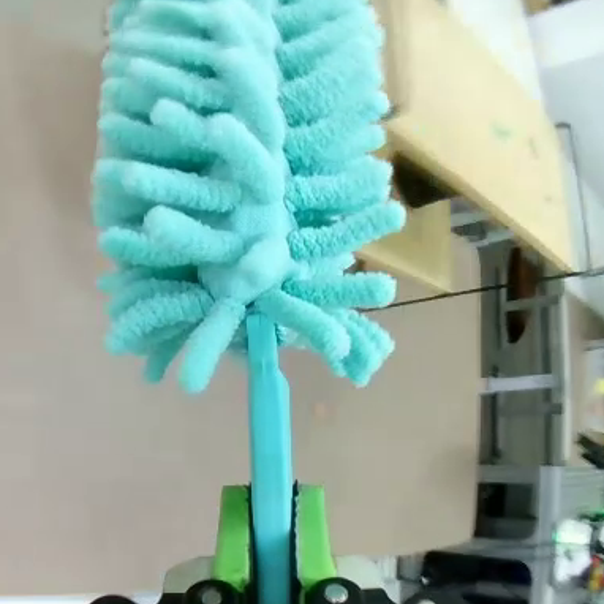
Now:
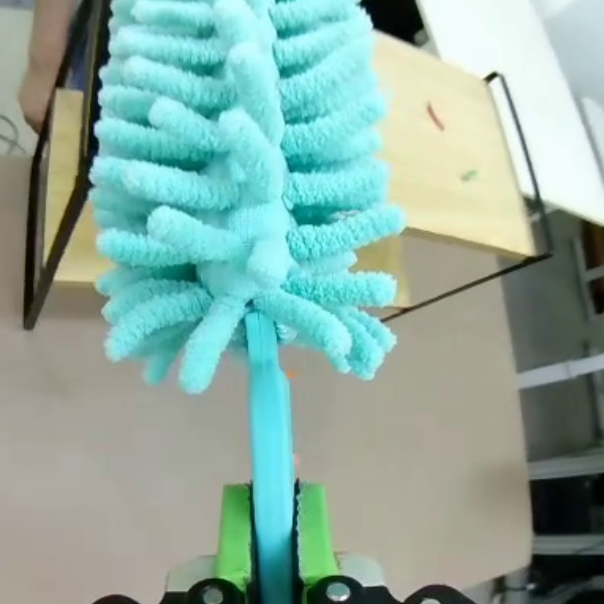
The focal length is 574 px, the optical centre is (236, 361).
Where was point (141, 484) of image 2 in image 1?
[197, 409]
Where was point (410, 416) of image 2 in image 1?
[403, 390]
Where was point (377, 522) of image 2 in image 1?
[370, 478]
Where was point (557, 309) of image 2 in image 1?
hidden
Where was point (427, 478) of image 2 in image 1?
[409, 447]
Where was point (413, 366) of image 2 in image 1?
[410, 346]
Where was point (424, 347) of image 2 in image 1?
[420, 332]
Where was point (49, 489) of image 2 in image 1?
[117, 400]
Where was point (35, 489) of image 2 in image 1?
[104, 398]
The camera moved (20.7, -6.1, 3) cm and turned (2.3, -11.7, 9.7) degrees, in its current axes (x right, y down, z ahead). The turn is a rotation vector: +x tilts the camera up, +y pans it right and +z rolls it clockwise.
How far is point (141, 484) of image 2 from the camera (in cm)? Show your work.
Match in image 1: (197, 409)
Lens distortion: small
Without the rotation = (197, 409) rotated by (-2.3, 11.7, -9.7) degrees = (325, 429)
Shift in x = 325 - 141 = 184 px
Pixels from centre = 325 - 236 = 89 px
Depth = (focal length · move right - pixels from centre · move ahead) / shift = (574 · 20.7 - 89 · 3) / 184 = (11881.8 - 267) / 184 = 11614.8 / 184 = 63.1 cm
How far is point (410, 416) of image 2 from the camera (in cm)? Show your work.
Match in image 1: (403, 390)
Lens distortion: too large to triangulate
Estimated depth ≈ 80.5 cm
